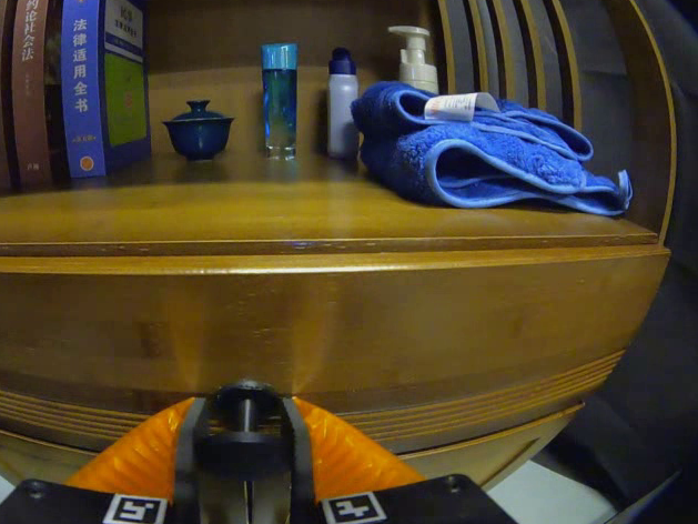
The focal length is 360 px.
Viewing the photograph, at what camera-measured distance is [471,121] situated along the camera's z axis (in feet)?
0.58

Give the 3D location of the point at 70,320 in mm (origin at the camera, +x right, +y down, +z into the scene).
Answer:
(-91, 24, 94)

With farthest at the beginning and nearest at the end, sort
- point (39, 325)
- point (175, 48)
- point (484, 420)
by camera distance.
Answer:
1. point (175, 48)
2. point (484, 420)
3. point (39, 325)

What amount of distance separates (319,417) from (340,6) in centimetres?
52.6

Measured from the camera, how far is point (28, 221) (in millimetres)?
120

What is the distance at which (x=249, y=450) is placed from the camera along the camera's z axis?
0.323 ft

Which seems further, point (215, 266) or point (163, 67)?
point (163, 67)

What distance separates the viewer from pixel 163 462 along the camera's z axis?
0.08m

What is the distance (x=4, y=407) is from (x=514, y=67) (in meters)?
0.55

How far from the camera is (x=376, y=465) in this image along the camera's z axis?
3.50 inches

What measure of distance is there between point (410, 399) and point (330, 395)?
0.112ft

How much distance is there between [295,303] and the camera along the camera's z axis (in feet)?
0.36

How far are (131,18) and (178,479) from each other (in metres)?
0.46

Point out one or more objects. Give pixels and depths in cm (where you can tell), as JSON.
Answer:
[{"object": "folded blue towel", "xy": [484, 157], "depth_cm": 16.4}, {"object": "dark cap", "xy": [343, 62], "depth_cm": 33.0}, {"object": "tall clear blue bottle", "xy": [277, 99]}, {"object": "drawer", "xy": [250, 341], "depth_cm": 11.2}, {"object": "white pump dispenser", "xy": [414, 58], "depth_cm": 34.4}, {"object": "small dark blue lidded cup", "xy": [199, 131], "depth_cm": 29.1}]

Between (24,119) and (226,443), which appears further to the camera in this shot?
(24,119)

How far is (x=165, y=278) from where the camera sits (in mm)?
98

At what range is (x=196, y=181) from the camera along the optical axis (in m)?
0.21

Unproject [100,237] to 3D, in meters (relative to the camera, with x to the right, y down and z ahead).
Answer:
(-0.087, -0.010, 0.106)
